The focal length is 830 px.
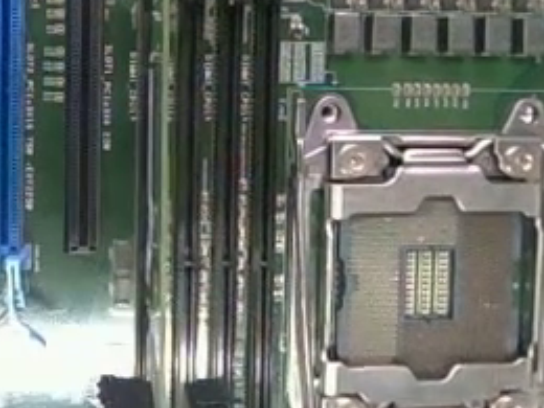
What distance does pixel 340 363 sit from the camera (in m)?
0.238

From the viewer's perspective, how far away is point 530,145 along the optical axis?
24.0 centimetres

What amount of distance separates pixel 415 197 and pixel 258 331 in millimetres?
56

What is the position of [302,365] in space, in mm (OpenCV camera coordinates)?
(7, 44, 239)

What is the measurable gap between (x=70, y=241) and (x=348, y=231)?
76mm

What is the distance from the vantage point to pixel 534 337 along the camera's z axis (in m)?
0.249

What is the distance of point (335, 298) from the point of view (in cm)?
23.7

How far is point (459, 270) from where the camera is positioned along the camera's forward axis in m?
0.244

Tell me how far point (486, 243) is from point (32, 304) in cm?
12.6

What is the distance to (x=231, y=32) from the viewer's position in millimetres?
218

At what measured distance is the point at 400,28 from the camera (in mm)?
229

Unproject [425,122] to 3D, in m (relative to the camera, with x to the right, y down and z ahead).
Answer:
(0.042, -0.023, 0.237)

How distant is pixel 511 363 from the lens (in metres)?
0.250

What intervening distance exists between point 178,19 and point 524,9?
97 millimetres

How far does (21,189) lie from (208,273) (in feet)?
0.182

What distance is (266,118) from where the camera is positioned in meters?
0.224

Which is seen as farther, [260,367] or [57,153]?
[260,367]

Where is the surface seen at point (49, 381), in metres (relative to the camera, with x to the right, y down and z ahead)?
(-0.061, 0.049, 0.225)
